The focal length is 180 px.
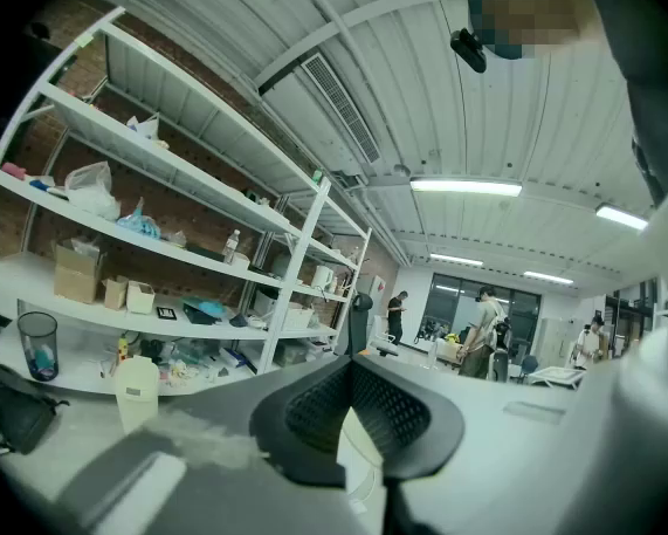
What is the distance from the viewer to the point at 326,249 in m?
1.627

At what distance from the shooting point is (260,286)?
71.87 inches

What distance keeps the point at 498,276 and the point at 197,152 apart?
269.81 inches

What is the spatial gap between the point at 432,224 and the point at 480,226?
3.036 feet

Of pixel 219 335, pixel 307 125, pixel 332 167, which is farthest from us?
pixel 332 167

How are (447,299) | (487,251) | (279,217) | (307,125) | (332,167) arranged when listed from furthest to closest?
(447,299)
(487,251)
(332,167)
(307,125)
(279,217)

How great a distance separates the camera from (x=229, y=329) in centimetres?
107.9

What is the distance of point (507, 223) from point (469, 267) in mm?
2912

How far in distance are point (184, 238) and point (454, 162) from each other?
270.8cm

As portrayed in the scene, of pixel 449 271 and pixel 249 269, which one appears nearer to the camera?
pixel 249 269

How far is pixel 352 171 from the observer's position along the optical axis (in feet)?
6.669

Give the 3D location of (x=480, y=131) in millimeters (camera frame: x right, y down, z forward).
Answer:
(1399, -1326, 1127)

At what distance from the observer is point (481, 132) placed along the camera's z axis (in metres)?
1.133

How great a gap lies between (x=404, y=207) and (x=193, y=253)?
10.322 feet

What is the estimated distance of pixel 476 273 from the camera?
4497 millimetres

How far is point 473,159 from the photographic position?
1475mm

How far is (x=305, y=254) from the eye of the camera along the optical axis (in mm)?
2297

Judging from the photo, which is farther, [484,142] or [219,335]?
[484,142]

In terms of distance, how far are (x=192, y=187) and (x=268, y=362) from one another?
4.687 feet

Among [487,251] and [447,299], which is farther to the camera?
[447,299]

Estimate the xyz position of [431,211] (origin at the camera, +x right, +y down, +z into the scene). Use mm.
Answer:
(1729, -1010, 2817)

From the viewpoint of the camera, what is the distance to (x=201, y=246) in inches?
52.44

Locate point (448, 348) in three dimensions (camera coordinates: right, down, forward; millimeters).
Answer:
(1659, 1195, 2163)
